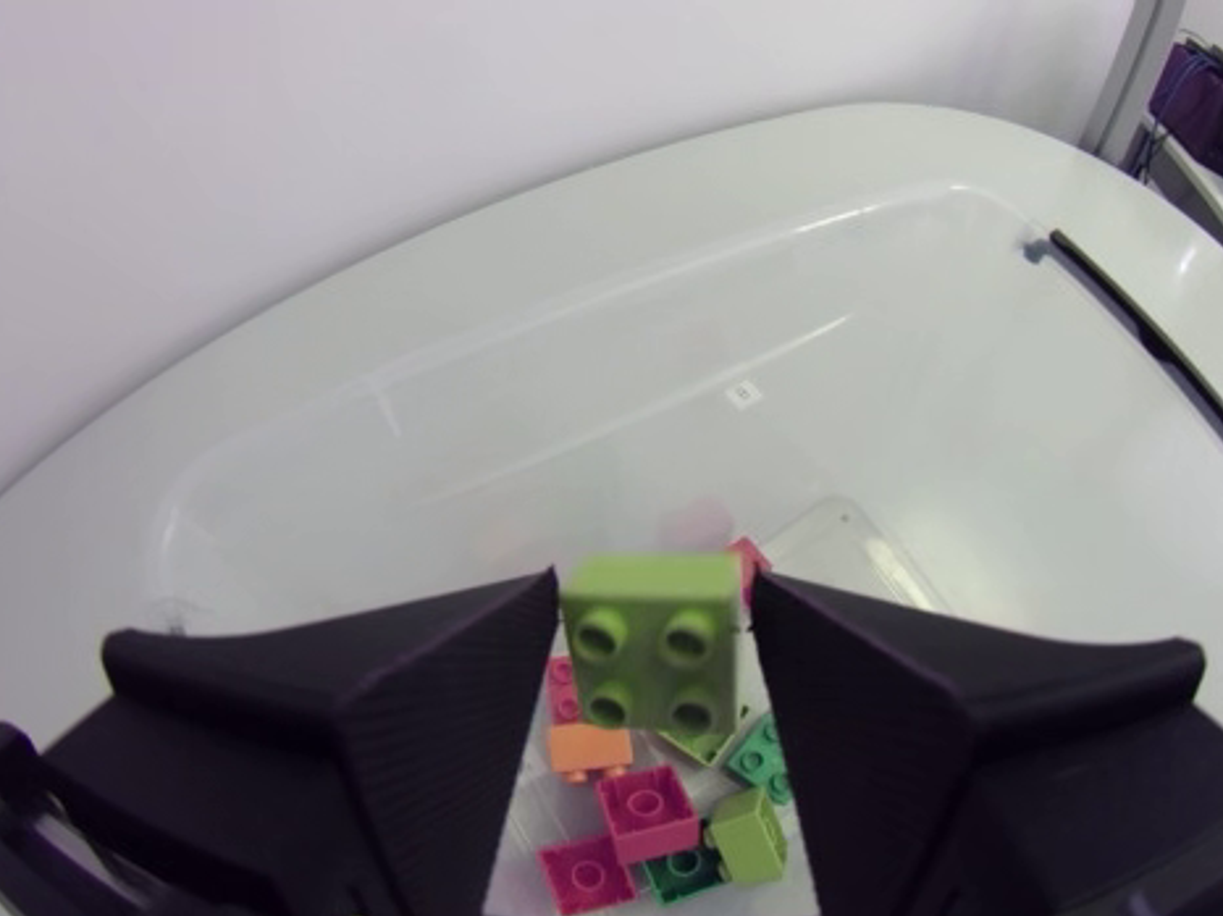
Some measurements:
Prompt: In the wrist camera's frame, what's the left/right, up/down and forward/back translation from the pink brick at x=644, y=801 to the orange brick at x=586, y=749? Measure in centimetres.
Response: Left by 2.3 centimetres; up by 1.3 centimetres; forward by 1.8 centimetres.

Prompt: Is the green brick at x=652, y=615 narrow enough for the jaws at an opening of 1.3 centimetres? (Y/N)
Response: N.

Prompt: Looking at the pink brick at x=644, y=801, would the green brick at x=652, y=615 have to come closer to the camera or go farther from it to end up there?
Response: Farther.

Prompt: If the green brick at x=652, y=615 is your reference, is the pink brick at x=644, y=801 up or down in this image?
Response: Down.

